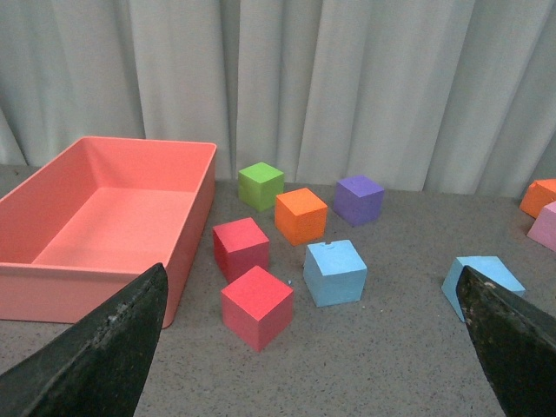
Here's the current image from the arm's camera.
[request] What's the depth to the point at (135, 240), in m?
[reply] about 0.540 m
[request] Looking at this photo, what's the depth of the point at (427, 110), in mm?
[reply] about 624 mm
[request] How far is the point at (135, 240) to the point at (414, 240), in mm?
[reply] about 455 mm
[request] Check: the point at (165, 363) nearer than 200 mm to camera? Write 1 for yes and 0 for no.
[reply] 0
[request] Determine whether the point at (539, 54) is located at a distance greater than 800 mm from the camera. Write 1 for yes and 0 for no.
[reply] 0
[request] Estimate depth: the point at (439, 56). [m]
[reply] about 0.569 m
